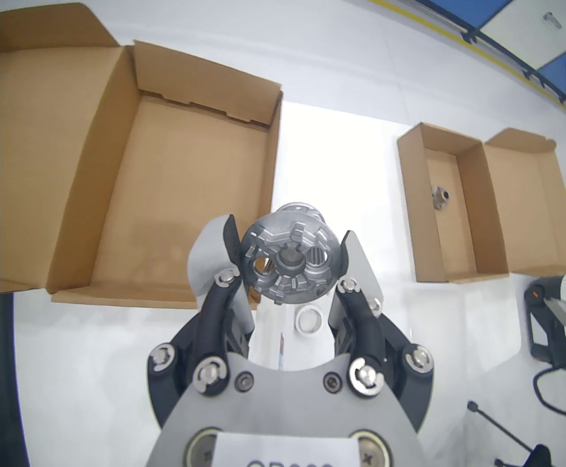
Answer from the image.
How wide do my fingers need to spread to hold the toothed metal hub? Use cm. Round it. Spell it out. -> Six centimetres
